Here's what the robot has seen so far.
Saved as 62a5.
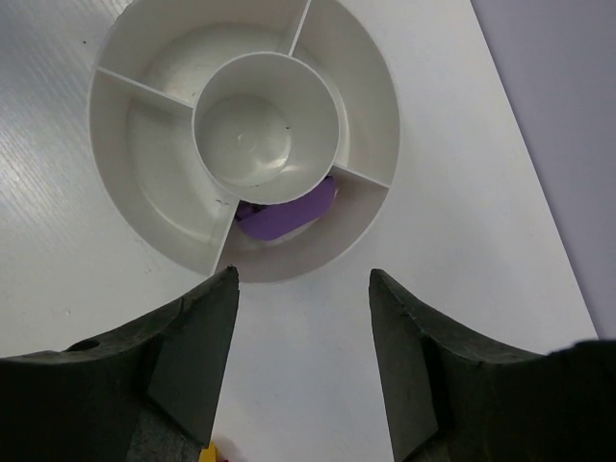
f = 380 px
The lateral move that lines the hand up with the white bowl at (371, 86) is 4 cm to the right.
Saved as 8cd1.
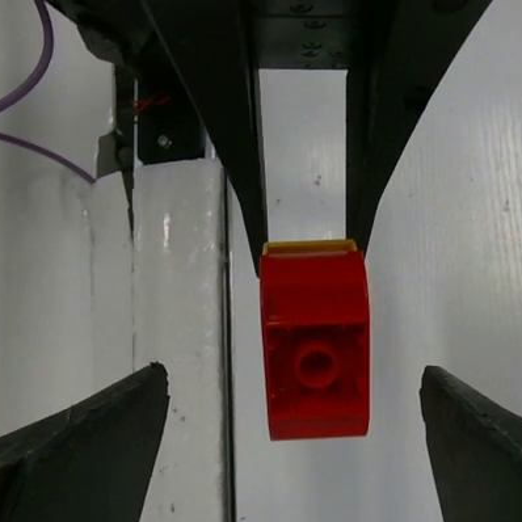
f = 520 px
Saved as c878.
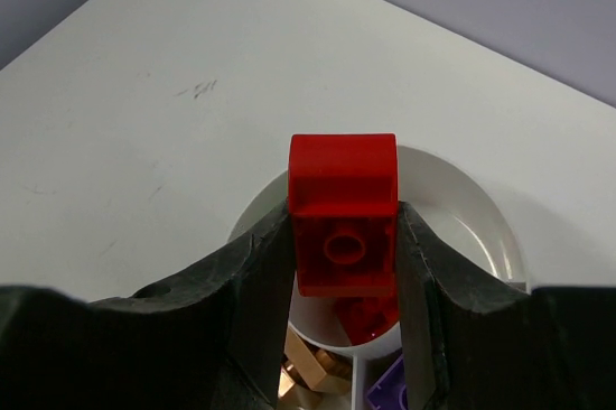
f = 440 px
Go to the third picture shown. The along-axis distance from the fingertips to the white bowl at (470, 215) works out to 5 cm.
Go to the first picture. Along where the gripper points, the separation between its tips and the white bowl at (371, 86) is 11 cm.
